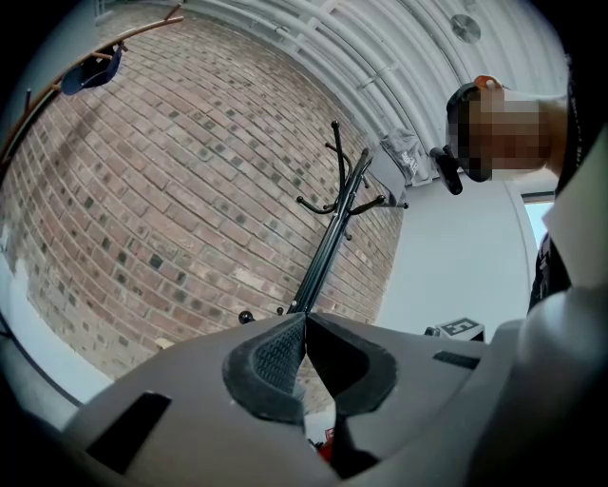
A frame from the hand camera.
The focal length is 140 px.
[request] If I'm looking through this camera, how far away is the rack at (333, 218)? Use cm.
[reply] ~37.4 centimetres
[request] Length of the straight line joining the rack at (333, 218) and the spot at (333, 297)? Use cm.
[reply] ~52.1 centimetres
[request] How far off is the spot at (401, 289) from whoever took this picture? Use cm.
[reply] ~96.9 centimetres
